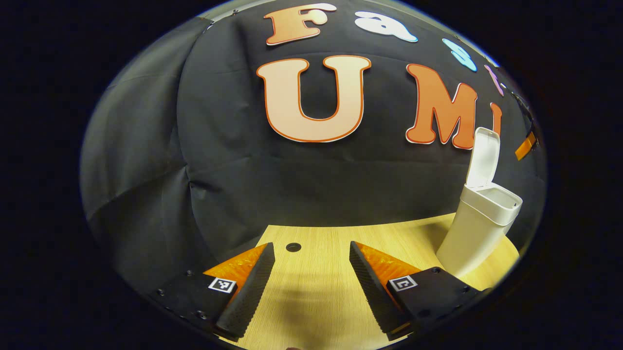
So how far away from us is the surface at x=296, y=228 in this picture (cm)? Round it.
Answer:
67 centimeters
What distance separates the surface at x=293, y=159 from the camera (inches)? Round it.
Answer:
20 inches
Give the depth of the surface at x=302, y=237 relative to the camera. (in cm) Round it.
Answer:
60 centimeters
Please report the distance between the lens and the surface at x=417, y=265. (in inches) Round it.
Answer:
14 inches
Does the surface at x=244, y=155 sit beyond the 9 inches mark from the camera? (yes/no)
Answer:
Yes
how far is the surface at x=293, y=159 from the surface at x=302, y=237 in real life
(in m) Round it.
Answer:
0.36 meters
